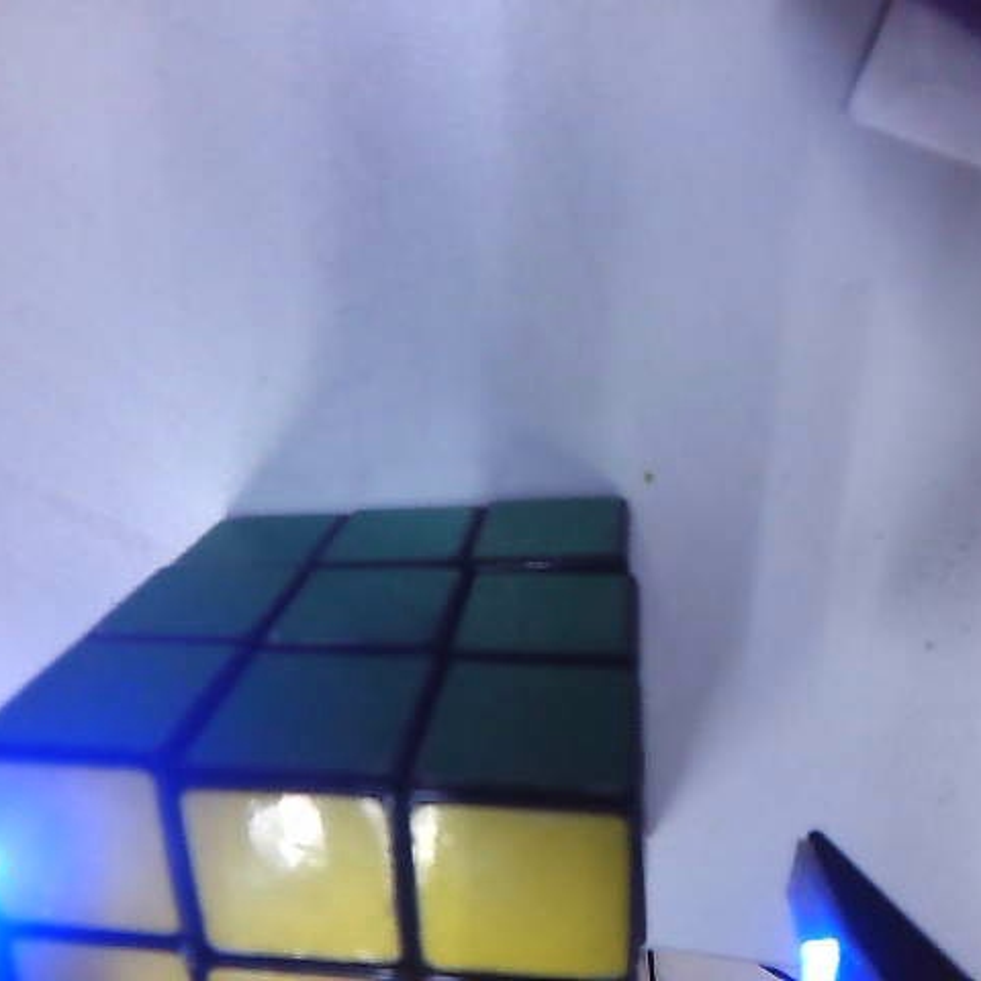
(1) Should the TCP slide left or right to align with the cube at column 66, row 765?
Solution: Left.
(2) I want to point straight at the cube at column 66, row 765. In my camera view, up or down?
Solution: Up.
